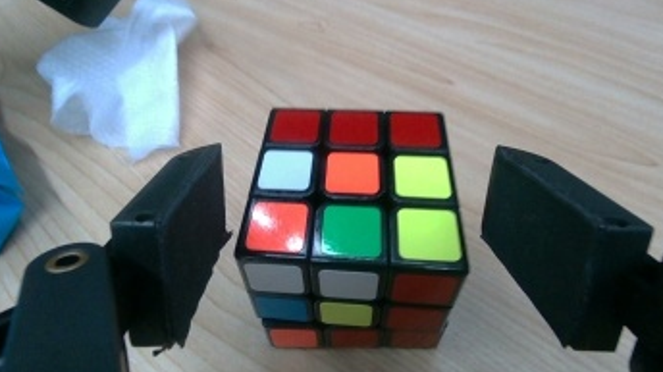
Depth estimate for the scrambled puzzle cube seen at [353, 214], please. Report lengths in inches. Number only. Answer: 3.5
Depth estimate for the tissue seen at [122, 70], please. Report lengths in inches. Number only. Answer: 8.7
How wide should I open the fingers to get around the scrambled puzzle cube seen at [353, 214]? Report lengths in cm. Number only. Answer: 4.9
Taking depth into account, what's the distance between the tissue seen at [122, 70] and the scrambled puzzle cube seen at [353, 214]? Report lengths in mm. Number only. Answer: 182
